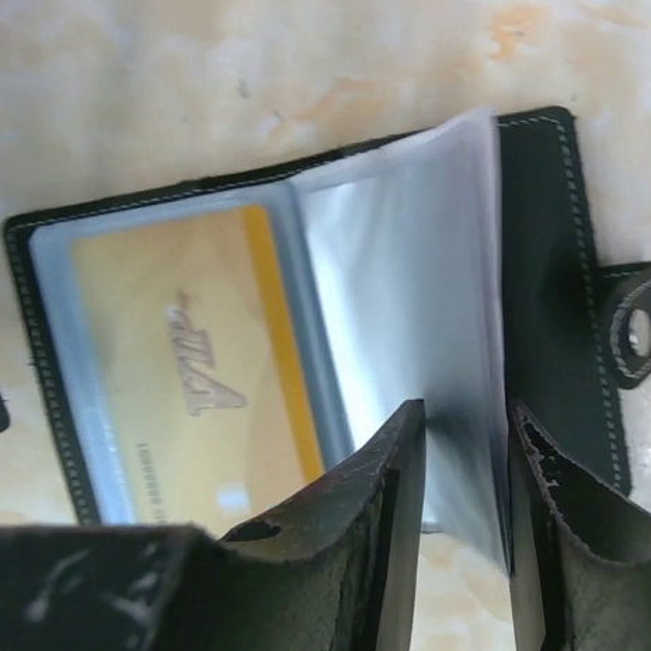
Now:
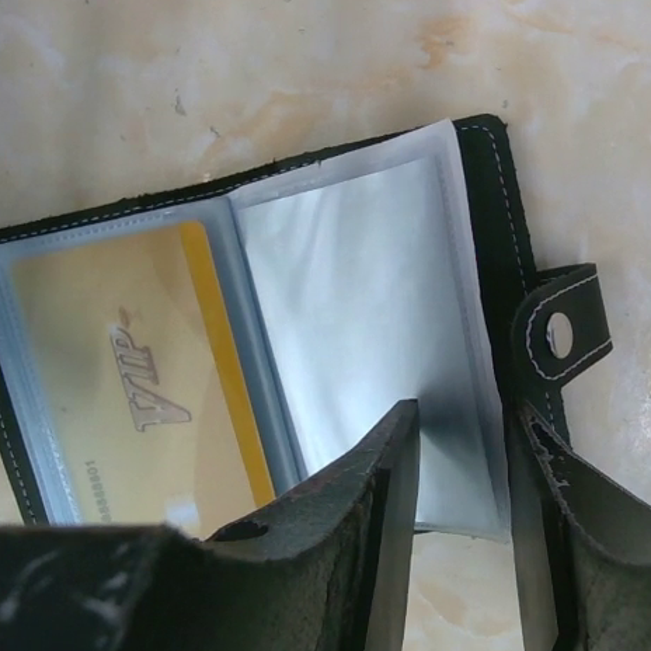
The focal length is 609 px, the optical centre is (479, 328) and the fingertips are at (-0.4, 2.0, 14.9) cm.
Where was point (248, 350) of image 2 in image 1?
[305, 336]
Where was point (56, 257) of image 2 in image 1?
[117, 238]
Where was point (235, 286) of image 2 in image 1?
[294, 272]
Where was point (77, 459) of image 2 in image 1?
[129, 441]
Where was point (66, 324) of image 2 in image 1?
[123, 306]
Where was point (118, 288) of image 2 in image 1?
[178, 270]
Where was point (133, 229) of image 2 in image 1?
[195, 211]
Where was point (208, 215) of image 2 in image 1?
[270, 199]
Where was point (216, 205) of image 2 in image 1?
[278, 190]
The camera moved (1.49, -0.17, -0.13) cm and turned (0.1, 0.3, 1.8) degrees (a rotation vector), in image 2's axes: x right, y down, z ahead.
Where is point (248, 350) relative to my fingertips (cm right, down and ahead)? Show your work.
In image 1: (305, 336)
Lens distortion: small
Corrected for the turn = (305, 336) rotated by (-0.1, -0.3, -1.8) degrees = (302, 343)
Shift in x = 302 - 248 = 54 px
Pixels from centre = 302 - 479 = -177 px
Depth = (focal length × move right - pixels from centre × move ahead) / shift = (609 × 1.49 - (-177) × (-0.13)) / 54 = (907.41 - 23.01) / 54 = 884.4 / 54 = 16.4 cm
Right of the camera = (x - centre x) × depth / focal length = (248 - 479) × 16.4 / 609 = -6.2 cm
Down from the camera = (y - centre y) × depth / focal length = (350 - 328) × 16.4 / 609 = 0.6 cm
Offset = (right, down, depth) - fingertips = (-6.2, 0.6, 16.4) - (-0.4, 2.0, 14.9) = (-5.8, -1.4, 1.5) cm
If I closed now, would that point be between the fingertips? no
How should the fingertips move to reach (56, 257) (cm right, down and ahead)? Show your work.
In image 1: (117, 238)
Lens distortion: small
Corrected for the turn = (117, 238) rotated by (-0.1, -0.3, -1.8) degrees = (110, 250)
Shift in x = 110 - 56 = 54 px
Pixels from centre = 110 - 479 = -369 px
Depth = (focal length × move right - pixels from centre × move ahead) / shift = (609 × 1.49 - (-369) × (-0.13)) / 54 = (907.41 - 47.97) / 54 = 859.44 / 54 = 15.9 cm
Right of the camera ≈ -11.2 cm
Down from the camera ≈ -1.9 cm
Offset = (right, down, depth) - fingertips = (-11.2, -1.9, 15.9) - (-0.4, 2.0, 14.9) = (-10.8, -3.9, 1.0) cm
If I closed now, would that point be between the fingertips? no
